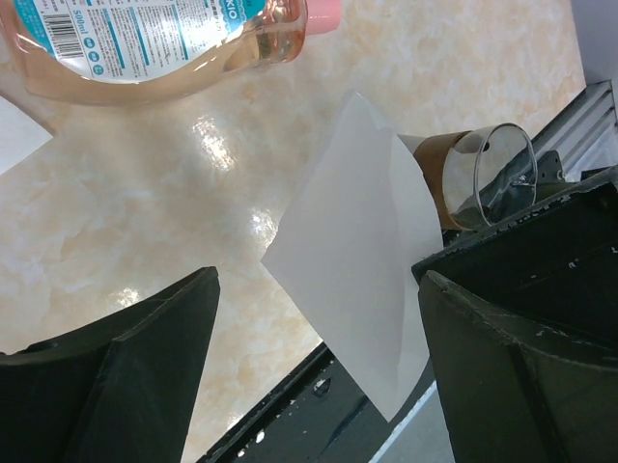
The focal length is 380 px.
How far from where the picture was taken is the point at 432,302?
0.13m

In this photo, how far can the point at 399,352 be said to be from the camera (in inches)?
6.54

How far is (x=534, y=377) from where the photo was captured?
0.07 meters

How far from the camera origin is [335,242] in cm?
17.2

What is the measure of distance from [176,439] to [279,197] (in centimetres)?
20.9

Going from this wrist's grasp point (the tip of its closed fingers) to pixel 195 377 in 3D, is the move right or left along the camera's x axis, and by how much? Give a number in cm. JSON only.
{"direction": "left", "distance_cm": 4.0}

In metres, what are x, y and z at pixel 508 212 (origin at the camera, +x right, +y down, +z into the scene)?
(0.129, -0.013, 0.249)

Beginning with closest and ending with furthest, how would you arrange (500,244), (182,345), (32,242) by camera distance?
(182,345) → (500,244) → (32,242)

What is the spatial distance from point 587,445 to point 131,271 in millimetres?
245

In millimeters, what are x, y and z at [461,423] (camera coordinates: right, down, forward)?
(41, 54, 105)

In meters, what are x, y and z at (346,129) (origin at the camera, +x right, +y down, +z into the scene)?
(0.014, -0.045, 0.166)

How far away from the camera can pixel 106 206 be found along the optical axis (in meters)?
0.23

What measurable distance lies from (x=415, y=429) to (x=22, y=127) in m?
0.43

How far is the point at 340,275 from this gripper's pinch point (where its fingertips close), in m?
0.03

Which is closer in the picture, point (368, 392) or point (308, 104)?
point (368, 392)

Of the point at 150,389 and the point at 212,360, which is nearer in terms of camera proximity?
the point at 150,389

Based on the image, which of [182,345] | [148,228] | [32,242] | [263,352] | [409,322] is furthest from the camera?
[263,352]

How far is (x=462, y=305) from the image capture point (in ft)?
0.35

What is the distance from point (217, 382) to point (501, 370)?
9.58 inches

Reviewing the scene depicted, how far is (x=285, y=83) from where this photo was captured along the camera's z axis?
0.29 metres

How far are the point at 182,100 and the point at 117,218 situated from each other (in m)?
0.09

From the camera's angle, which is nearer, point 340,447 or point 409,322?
point 409,322

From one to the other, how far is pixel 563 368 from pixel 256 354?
26.2cm

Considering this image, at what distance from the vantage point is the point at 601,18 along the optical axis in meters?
0.56

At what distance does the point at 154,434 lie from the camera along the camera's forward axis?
0.10 metres

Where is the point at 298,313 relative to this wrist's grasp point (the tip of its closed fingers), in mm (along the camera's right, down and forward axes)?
(-13, 49, 167)

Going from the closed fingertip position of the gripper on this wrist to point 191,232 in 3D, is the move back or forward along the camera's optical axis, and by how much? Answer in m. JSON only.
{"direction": "forward", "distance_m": 0.113}
